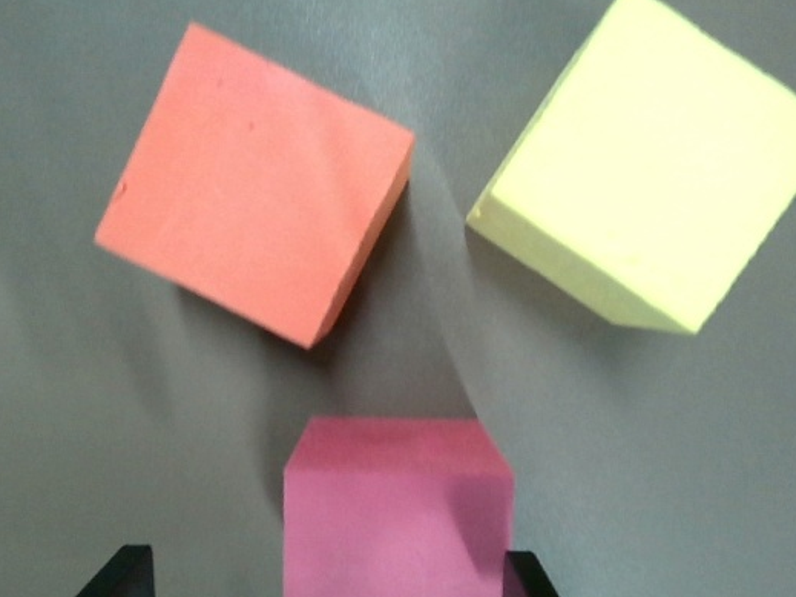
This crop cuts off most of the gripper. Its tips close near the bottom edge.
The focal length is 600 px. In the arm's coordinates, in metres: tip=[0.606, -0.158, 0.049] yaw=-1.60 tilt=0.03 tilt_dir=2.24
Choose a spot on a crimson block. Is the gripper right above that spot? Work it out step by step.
Crimson block: at (396, 544)
Where the gripper would land: (329, 581)
Offset right in the image ~ 0.019 m
Offset up in the image ~ 0.014 m
Image right, in the arm's axes = (cos(yaw), sin(yaw)) = (cos(-1.60), sin(-1.60)) = (-0.029, -1.000)
Image up, in the arm's axes = (-sin(yaw), cos(yaw)) = (1.000, -0.029)
Move = offset right * image right + offset up * image up = 0.019 * (-0.029, -1.000) + 0.014 * (1.000, -0.029) = (0.013, -0.019) m
New position = tip + move = (0.606, -0.158) + (0.013, -0.019) = (0.619, -0.177) m
Distance to move = sqrt(0.013**2 + (-0.019)**2) = 0.023 m
Lined up (within 0.02 m)? 0.023 >= 0.02, so no
